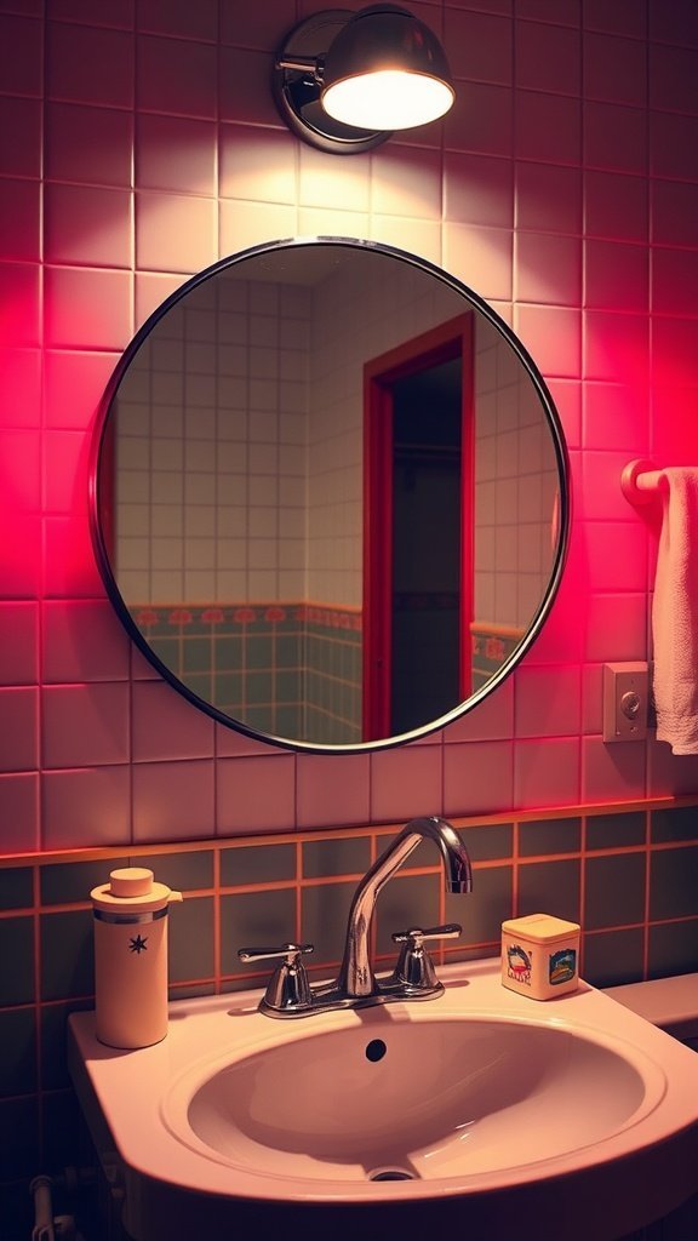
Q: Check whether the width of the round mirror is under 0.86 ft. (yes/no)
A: no
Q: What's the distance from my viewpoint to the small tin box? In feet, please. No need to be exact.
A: 6
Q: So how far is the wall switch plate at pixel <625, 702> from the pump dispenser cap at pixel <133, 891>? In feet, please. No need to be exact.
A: 2
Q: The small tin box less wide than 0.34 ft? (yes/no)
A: yes
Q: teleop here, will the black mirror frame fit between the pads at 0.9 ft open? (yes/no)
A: no
